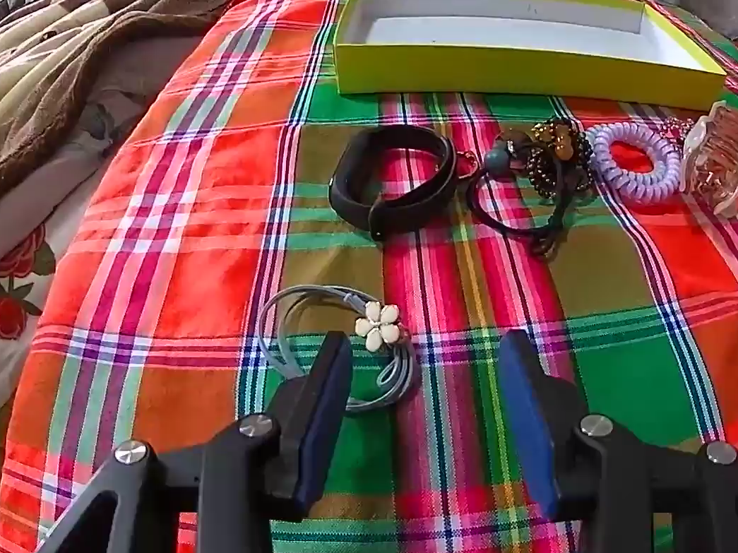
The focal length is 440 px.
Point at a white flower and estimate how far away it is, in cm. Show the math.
Pixel: (381, 329)
Edge pixels: (355, 328), (398, 323)
Apparent size = sqrt((398 - 355)**2 + (328 - 323)**2) = 43 px
True size ~ 1.5 cm
Distance = focal length * true size / apparent size = 440 * 1.5 / 43 = 15.3 cm
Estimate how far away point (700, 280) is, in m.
0.164
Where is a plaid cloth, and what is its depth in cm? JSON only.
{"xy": [424, 552], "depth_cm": 10.0}
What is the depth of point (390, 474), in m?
0.116
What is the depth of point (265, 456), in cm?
7.0
